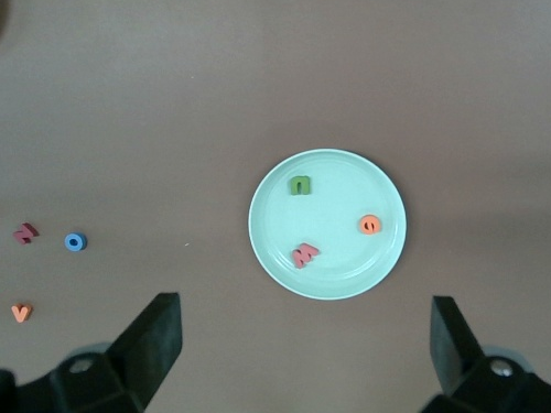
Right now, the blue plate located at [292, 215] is forty centimetres from the gripper tips.
